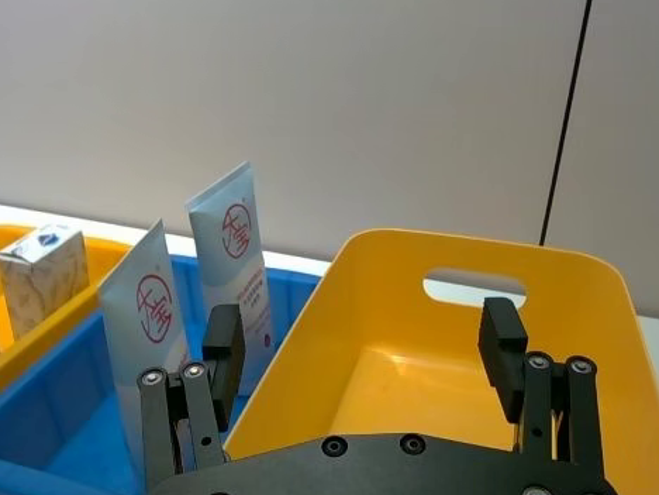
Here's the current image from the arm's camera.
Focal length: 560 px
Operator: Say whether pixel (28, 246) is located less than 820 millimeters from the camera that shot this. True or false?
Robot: True.
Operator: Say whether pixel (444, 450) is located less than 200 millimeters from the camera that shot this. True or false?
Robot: True.
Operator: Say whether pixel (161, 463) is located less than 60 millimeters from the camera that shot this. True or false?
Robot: False.
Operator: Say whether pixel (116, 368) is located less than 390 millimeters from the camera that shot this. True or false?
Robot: True.
